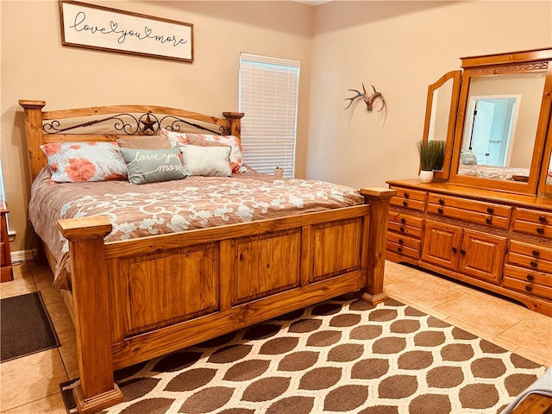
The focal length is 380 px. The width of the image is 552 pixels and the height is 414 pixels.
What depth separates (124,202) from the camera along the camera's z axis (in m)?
2.03

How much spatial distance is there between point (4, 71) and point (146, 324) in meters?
2.63

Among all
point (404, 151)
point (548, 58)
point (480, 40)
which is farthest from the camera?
point (404, 151)

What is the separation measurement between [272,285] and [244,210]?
1.65 ft

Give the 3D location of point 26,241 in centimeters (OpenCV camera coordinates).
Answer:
(-223, 31, 341)

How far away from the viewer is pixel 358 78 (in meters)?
4.32

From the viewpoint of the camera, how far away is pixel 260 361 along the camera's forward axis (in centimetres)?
202

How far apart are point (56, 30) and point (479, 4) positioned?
142 inches

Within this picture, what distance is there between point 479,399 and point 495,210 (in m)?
1.55

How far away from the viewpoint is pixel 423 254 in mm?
3379

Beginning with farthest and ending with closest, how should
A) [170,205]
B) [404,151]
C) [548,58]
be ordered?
[404,151] → [548,58] → [170,205]

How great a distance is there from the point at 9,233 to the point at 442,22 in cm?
428

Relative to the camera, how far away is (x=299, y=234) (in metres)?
2.30

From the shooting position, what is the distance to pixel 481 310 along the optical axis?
2.71m

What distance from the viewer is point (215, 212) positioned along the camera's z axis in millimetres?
1975

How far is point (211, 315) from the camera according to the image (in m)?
2.01

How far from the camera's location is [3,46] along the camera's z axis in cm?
307

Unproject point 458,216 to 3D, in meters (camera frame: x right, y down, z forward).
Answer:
(1.47, 0.08, 3.08)

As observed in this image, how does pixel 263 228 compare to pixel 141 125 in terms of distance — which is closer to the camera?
pixel 263 228

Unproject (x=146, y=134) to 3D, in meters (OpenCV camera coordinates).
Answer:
(-1.30, -0.73, 3.82)

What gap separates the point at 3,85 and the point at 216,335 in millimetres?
2746
